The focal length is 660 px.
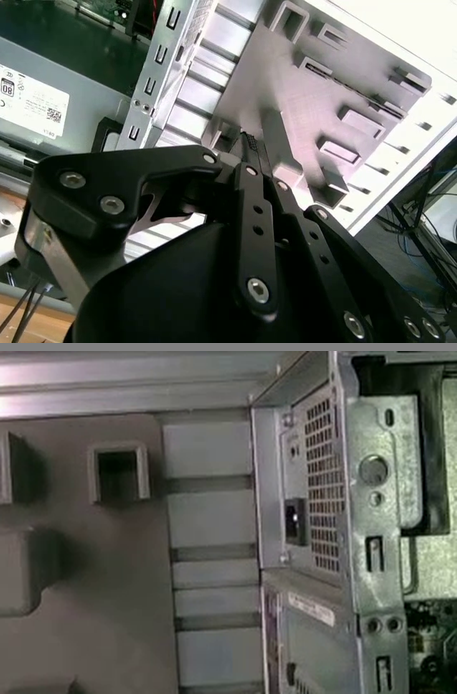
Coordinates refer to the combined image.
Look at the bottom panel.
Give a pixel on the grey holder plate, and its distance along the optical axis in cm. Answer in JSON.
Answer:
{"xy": [104, 585], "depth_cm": 36.6}

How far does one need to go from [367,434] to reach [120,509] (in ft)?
0.61

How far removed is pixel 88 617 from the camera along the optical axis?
364 mm

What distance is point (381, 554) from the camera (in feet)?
0.71

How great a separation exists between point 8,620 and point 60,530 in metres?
0.06

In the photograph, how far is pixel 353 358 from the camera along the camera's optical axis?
217mm

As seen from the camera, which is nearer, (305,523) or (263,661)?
(305,523)

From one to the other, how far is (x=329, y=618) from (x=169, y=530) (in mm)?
154

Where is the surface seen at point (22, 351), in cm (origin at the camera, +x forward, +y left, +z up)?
(36.3, 11.9, 9.9)

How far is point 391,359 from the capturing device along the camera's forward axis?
0.22 metres

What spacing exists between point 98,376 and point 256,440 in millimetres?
98

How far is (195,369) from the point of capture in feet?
1.24

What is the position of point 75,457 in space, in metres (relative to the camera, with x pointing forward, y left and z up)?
(0.363, 0.087, 0.037)

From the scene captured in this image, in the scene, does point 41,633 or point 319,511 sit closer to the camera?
point 319,511

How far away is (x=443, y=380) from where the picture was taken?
0.23 meters

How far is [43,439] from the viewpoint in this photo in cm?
36.1

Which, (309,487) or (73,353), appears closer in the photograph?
(309,487)

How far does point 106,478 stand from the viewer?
1.158 feet
